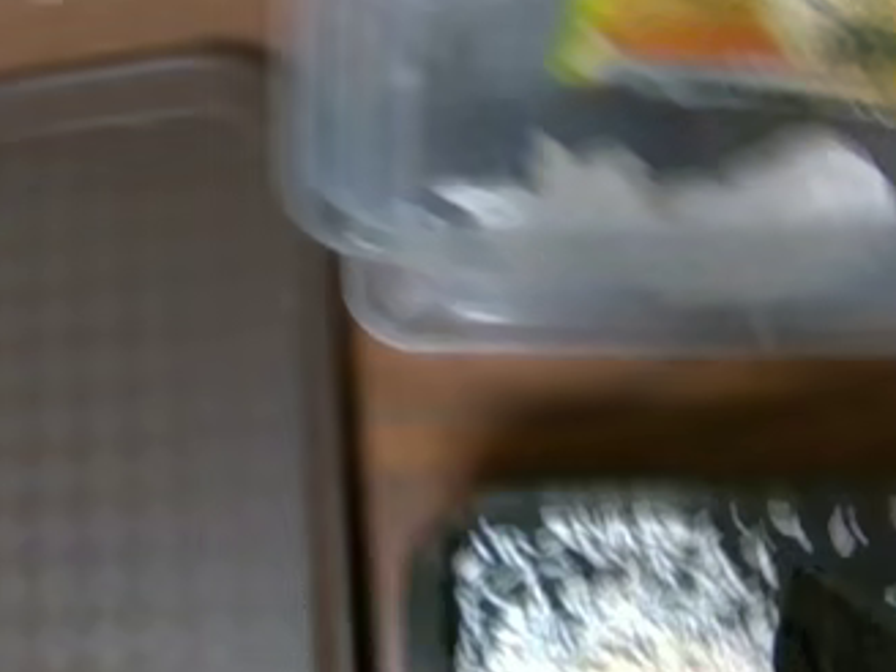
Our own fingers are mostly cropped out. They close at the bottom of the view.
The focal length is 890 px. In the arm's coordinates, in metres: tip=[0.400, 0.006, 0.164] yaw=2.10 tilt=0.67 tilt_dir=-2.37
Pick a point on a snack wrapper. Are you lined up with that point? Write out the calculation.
Snack wrapper: pixel (760, 23)
Going straight down, the gripper lands at: (470, 568)
Error right in the picture ≈ 0.086 m
Error up in the picture ≈ 0.150 m
Picture right, in the arm's axes = (cos(yaw), sin(yaw)) = (cos(2.10), sin(2.10)) = (-0.505, 0.863)
Picture up, in the arm's axes = (-sin(yaw), cos(yaw)) = (-0.863, -0.505)
Move = error right × picture right + error up × picture up = 0.086 × (-0.505, 0.863) + 0.150 × (-0.863, -0.505) = (-0.173, -0.002) m
Goal = tip + move = (0.400, 0.006) + (-0.173, -0.002) = (0.227, 0.004) m
Length of the move = √((-0.173)² + (-0.002)²) = 0.173 m
Lined up (within 0.02 m)? 0.173 ≥ 0.02, so no
